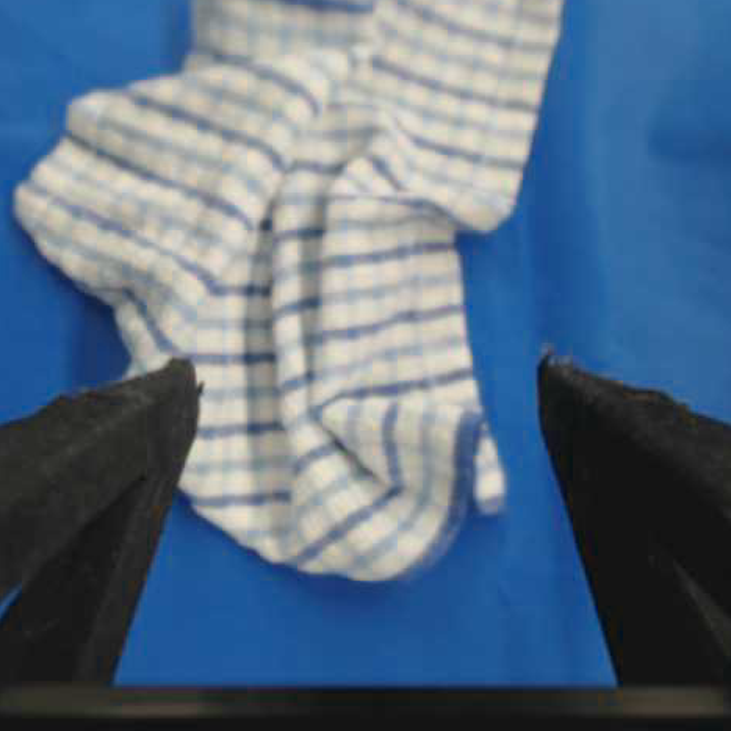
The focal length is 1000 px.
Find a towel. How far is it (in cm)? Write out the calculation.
Location: (263, 205)
Opposite edges: (27, 231), (460, 282)
Span in the image = √((460 - 27)² + (282 - 231)²) = 436 px
Actual span ≈ 17.8 cm
Distance = focal length · actual span / span in the image = 1000 · 17.8 / 436 = 40.8 cm
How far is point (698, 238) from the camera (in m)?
0.427
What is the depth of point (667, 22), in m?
0.458
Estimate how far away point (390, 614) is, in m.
0.380
